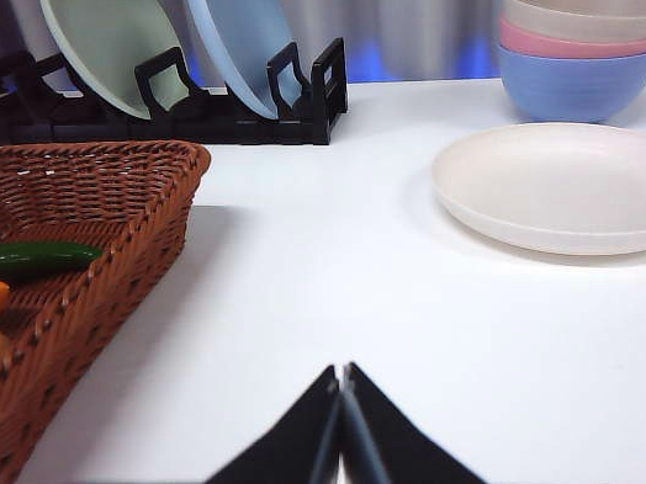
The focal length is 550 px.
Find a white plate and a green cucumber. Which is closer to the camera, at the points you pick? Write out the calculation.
White plate: at (552, 187), depth ≈ 43.8 cm
Green cucumber: at (10, 261), depth ≈ 33.6 cm
Depths: 33.6 < 43.8
Answer: green cucumber
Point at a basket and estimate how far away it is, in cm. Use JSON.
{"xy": [112, 196], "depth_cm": 41.5}
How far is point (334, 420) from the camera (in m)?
0.107
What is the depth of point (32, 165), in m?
0.416
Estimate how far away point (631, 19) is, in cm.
46.1
